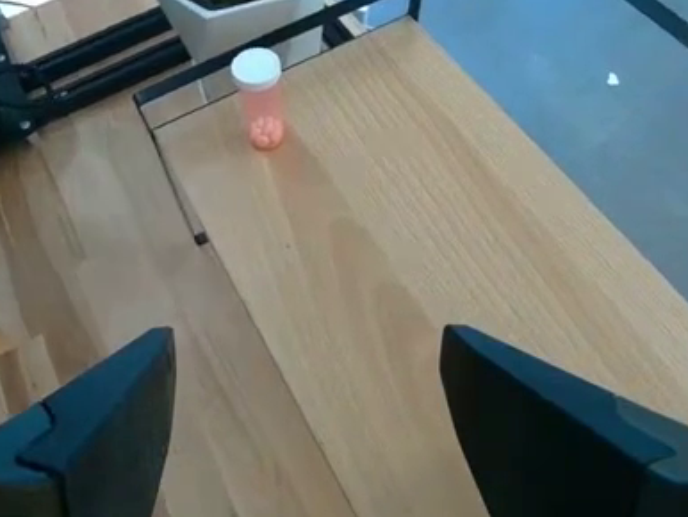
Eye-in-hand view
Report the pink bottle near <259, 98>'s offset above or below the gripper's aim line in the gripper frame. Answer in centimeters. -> 2.1 cm up.
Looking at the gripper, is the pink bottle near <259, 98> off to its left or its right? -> Left.
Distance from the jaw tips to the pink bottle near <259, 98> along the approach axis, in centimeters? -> ~23.5 cm.
